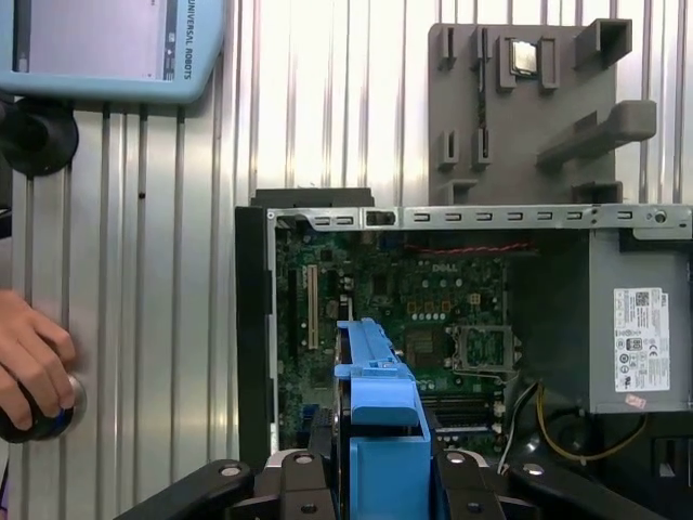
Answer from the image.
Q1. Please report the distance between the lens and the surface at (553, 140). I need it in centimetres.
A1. Roughly 47.1 centimetres.

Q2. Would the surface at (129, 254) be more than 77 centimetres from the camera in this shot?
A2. no

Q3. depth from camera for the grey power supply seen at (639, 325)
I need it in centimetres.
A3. I'd say 31.9 centimetres.

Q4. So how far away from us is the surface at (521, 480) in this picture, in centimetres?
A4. Somewhere near 10.8 centimetres.

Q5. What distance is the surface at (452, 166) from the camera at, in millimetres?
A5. It's 458 millimetres away.

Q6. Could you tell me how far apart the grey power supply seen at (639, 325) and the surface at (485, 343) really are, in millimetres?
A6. approx 158 millimetres

